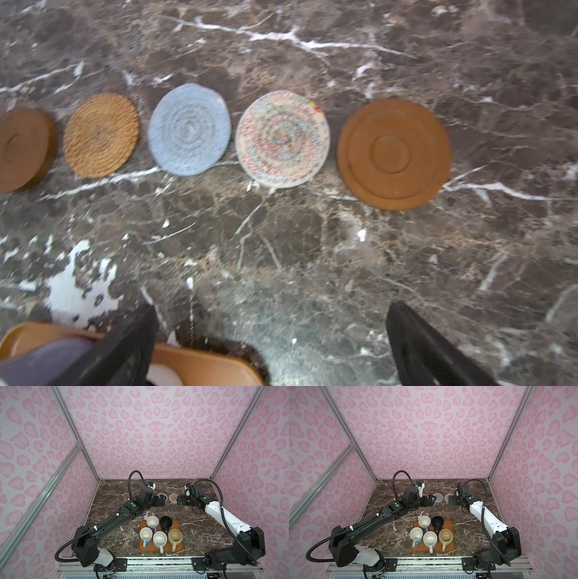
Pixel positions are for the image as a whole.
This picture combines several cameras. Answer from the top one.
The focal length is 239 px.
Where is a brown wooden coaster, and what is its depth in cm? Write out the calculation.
Pixel: (16, 149)
Edge pixels: (16, 190), (18, 107)
Span in pixels = sqrt((18 - 16)^2 + (190 - 107)^2) = 83 px
Real span ≈ 11.2 cm
Distance from the camera = focal length * real span / span in pixels = 239 * 11.2 / 83 = 32.3 cm
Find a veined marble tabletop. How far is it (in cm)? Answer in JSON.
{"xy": [301, 261], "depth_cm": 24.7}
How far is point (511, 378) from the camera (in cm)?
20.5
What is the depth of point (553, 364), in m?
0.202
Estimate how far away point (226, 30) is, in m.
0.311
